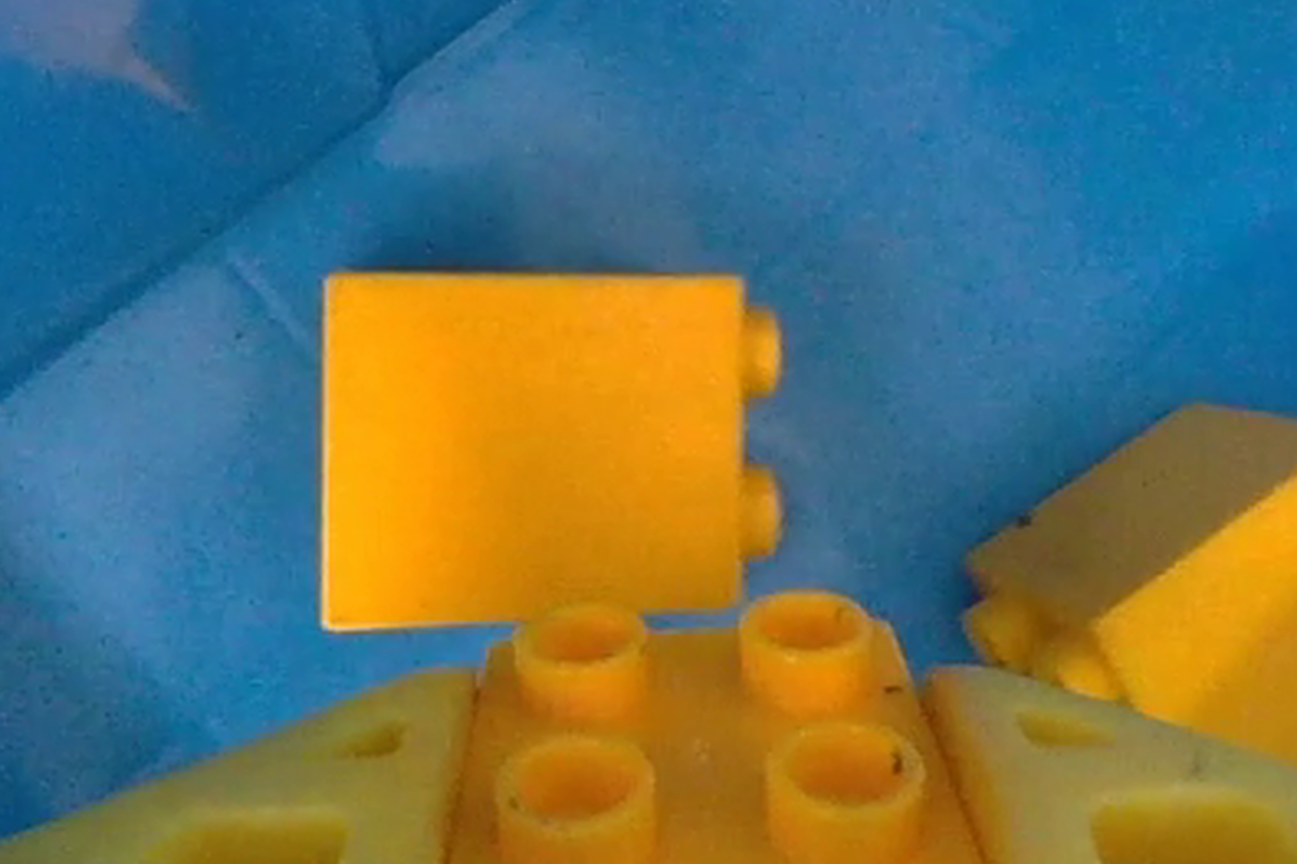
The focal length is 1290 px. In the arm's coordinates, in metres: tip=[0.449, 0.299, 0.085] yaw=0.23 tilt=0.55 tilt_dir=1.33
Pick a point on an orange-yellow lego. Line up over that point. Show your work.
Orange-yellow lego: pixel (714, 845)
Spot straight below the gripper: (715, 740)
Gap right in the image ≈ -0.006 m
Gap up in the image ≈ 0.000 m
Image right, in the arm's axes = (cos(yaw), sin(yaw)) = (cos(0.23), sin(0.23)) = (0.974, 0.228)
Image up, in the arm's axes = (-sin(yaw), cos(yaw)) = (-0.228, 0.974)
Move = gap right · image right + gap up · image up = -0.006 · (0.974, 0.228) + 0.000 · (-0.228, 0.974) = (-0.006, -0.001) m
Target = tip + move = (0.449, 0.299) + (-0.006, -0.001) = (0.443, 0.298) m
Distance to move = √((-0.006)² + (-0.001)²) = 0.006 m
Already lined up (within 0.02 m)? 0.006 < 0.02, so yes
